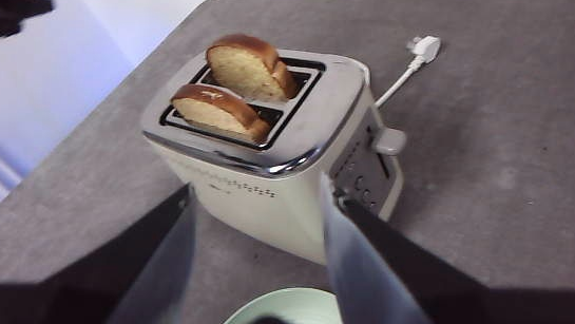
the bread at [205, 105] horizontal offset from tool tip (cm; use signs: + is right)	-5
gripper line to the mint-green plate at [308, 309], vertical (wrist cam) (cm; positive means down)	28
the toaster from gripper fingertips (cm)	32
lateral correction for the mint-green plate	right
gripper advance to level with the mint-green plate (cm)	25
